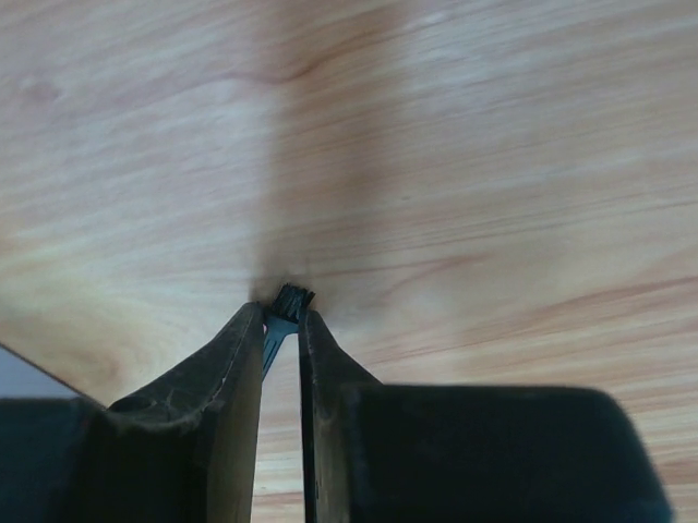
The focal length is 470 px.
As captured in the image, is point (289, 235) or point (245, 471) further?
point (289, 235)

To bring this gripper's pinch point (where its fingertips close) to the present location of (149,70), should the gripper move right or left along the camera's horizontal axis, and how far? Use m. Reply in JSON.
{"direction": "left", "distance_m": 0.024}

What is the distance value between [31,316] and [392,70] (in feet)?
0.470

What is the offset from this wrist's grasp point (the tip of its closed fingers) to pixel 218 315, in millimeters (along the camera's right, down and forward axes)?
(-21, 1, 2)

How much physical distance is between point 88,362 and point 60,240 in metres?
0.056

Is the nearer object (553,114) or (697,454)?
(553,114)

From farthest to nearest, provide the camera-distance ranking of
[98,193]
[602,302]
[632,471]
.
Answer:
[602,302], [98,193], [632,471]

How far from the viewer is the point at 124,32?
9.9cm

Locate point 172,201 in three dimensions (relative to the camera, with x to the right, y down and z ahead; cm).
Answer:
(-4.9, -1.7, 12.4)

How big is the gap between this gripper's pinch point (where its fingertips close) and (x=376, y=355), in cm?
3.6

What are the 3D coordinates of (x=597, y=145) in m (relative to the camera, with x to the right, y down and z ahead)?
(0.058, -0.027, 0.115)

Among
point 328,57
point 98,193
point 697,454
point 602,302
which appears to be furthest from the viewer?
point 697,454

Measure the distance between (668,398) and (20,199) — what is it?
0.215 m

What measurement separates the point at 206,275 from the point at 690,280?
138 millimetres

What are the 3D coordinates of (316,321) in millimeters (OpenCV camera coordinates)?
(-9, 16, 125)

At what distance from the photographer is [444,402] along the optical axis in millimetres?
34

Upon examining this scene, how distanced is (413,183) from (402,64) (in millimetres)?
29

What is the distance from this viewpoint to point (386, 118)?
0.364 ft

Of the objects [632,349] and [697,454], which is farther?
[697,454]

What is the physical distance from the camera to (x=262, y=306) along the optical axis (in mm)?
144

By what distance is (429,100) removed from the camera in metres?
0.109

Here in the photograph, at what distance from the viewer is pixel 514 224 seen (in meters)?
0.128

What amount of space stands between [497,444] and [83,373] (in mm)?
179

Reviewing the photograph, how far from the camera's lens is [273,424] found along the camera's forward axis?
7.28 inches

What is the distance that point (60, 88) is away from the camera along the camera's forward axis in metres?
0.106

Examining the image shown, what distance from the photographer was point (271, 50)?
10.2 cm

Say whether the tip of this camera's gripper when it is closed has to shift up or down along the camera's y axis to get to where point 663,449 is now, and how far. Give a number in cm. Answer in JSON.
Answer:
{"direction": "down", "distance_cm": 5.3}
